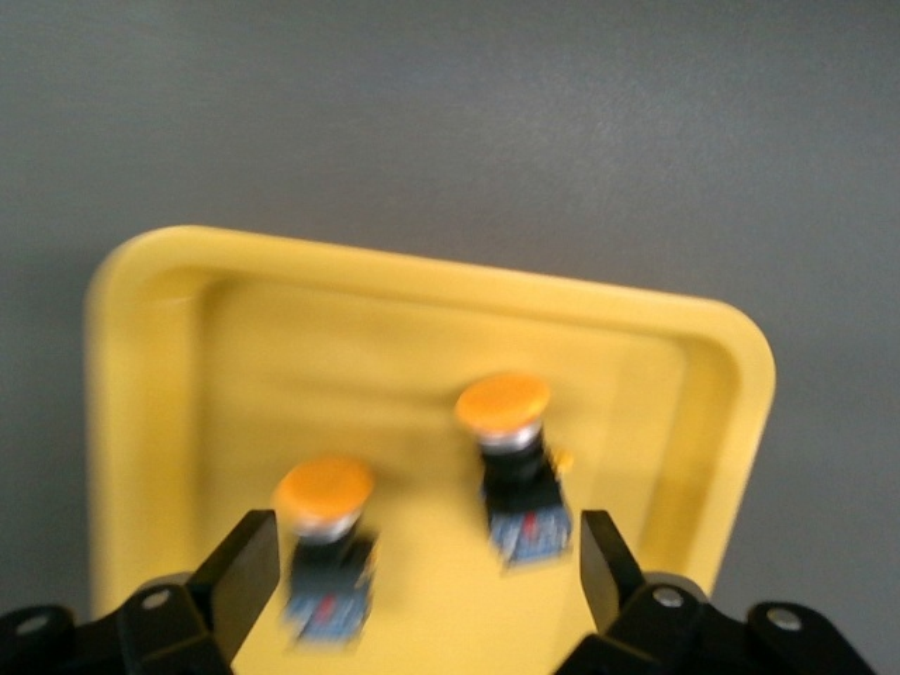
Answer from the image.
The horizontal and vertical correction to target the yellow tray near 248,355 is 0.077 m left and 0.044 m up.
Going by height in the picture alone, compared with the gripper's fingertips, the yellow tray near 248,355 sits higher.
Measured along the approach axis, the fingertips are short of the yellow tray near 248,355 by 0.077 m.
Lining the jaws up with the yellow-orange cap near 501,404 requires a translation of 0.031 m right and 0.026 m up.
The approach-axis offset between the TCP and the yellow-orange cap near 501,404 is 0.064 m.
